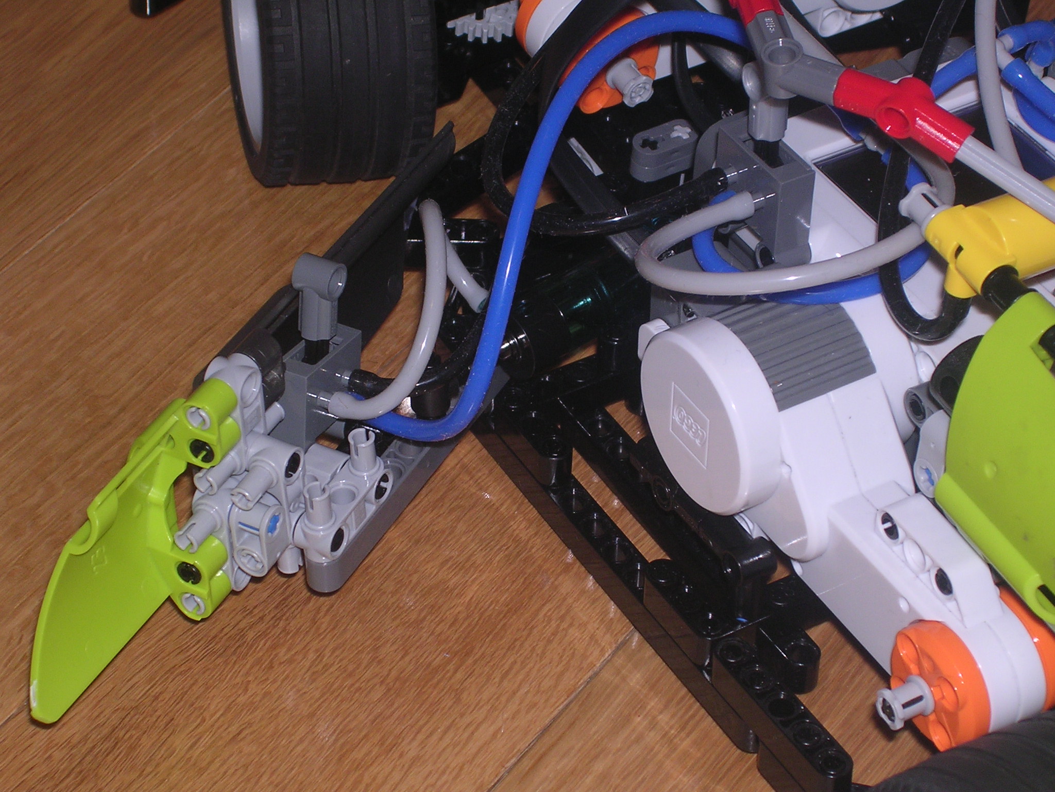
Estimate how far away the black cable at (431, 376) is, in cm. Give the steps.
Edge pixels: (348, 388), (482, 327)
True size ≈ 2.9 cm
Apparent size = √((482 - 348)² + (388 - 327)²) = 147 px
Focal length ≈ 3500 px
Depth = focal length · true size / apparent size = 3500 · 2.9 / 147 = 69.0 cm
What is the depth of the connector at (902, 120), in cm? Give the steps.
Edge pixels: (842, 72), (963, 141)
True size ≈ 2.5 cm
Apparent size = √((963 - 842)² + (141 - 72)²) = 139 px
Depth = focal length · true size / apparent size = 3500 · 2.5 / 139 = 62.9 cm
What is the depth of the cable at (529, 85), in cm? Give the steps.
Edge pixels: (494, 205), (735, 23)
True size ≈ 6.0 cm
Apparent size = √((735 - 494)² + (205 - 23)²) = 302 px
Depth = focal length · true size / apparent size = 3500 · 6.0 / 302 = 69.5 cm
